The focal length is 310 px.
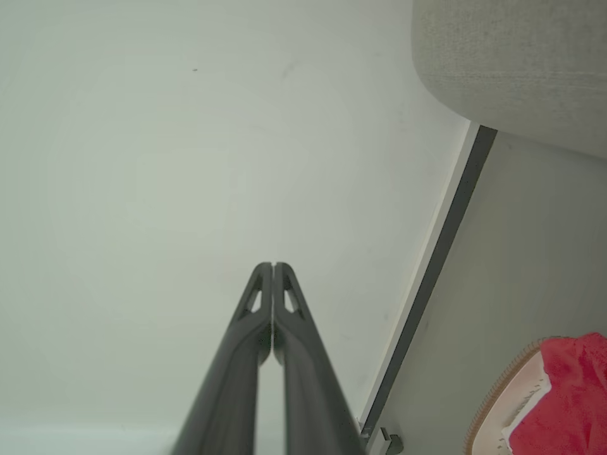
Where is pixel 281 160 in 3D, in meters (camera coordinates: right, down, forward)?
(-0.046, -0.133, 0.627)

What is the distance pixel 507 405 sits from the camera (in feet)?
1.435

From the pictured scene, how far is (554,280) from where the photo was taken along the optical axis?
1.719 ft

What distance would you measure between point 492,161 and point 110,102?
0.750 meters

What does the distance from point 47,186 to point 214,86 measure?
0.385 m

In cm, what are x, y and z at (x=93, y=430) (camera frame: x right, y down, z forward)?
(-68.9, 66.8, 89.7)

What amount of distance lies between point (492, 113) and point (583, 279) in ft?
1.182

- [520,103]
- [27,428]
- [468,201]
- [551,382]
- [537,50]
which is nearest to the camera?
[537,50]

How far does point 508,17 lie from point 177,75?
1.616 ft

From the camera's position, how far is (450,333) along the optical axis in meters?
0.751

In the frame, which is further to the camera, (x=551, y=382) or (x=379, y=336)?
(x=379, y=336)

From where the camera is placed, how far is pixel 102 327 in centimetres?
73.1

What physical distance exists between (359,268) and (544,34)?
0.613m

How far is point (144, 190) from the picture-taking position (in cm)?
60.9

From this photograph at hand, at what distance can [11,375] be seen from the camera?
29.62 inches

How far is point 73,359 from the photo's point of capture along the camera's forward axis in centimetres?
76.0

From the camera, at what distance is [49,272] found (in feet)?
2.118

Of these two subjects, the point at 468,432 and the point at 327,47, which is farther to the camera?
the point at 327,47

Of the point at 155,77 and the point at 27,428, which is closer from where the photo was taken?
the point at 155,77

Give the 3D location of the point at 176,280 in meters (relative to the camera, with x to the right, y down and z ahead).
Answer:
(-0.303, 0.125, 0.707)

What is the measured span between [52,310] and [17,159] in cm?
37.2

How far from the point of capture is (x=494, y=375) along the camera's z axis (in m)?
0.614

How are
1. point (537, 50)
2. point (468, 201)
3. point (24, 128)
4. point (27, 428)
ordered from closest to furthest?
point (537, 50) → point (24, 128) → point (468, 201) → point (27, 428)
